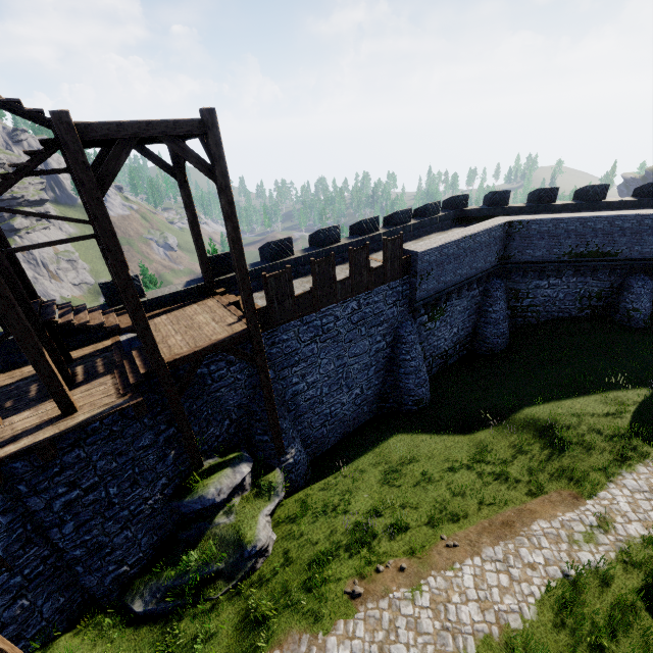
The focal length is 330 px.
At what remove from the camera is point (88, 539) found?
9.17 metres

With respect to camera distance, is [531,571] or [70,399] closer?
[70,399]

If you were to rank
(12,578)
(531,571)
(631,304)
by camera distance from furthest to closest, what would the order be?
(631,304) > (531,571) > (12,578)

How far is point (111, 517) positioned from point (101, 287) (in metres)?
7.68

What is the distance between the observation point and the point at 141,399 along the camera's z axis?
8969 mm

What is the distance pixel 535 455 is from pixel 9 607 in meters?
18.0

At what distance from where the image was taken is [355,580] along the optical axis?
9.93 meters

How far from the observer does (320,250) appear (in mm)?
16891

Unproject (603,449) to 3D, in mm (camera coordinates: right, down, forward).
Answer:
(11215, 4978, 13219)

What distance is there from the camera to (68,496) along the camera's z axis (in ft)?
28.7

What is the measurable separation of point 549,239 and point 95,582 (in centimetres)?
2574

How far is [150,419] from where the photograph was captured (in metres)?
10.1

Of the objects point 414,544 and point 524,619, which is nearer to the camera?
point 524,619

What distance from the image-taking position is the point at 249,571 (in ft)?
35.5

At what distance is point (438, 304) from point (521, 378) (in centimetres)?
656

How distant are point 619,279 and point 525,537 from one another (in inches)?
727

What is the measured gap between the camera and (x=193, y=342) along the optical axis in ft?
33.7

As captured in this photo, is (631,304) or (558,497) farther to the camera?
(631,304)

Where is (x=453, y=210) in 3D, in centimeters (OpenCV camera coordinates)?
(888, -810, 2283)

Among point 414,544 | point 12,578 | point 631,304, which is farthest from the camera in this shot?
point 631,304

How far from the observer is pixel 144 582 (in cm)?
1006

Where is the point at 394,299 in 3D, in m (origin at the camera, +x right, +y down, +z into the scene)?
(3.39, -1.35, 16.33)

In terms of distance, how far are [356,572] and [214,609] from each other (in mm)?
4499
